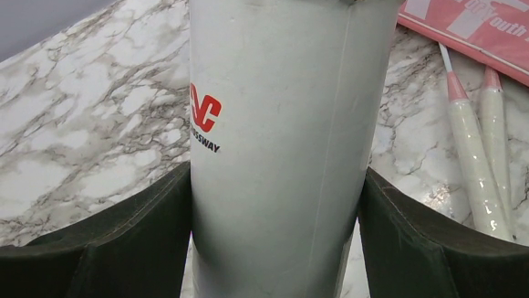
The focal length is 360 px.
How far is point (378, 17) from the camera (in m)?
0.093
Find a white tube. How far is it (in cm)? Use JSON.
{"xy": [274, 131], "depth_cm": 9.6}
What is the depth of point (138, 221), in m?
0.087
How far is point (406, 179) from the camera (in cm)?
38.9
